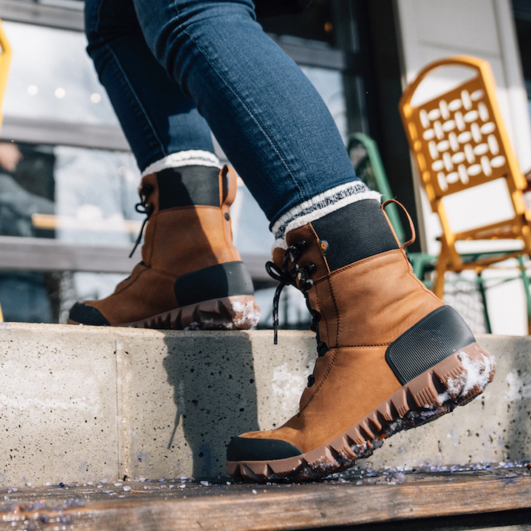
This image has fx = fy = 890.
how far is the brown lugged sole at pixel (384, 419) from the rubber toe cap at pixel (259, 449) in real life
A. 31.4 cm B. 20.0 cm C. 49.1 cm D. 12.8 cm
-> D
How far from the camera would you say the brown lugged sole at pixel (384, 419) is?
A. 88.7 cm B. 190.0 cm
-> A
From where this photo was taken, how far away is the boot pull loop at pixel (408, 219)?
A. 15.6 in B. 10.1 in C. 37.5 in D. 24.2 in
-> C
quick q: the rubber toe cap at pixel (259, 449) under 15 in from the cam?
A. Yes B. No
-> B
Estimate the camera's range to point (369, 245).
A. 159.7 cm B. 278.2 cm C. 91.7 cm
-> C
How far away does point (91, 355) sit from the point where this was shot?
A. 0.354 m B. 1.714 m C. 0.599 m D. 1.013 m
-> D
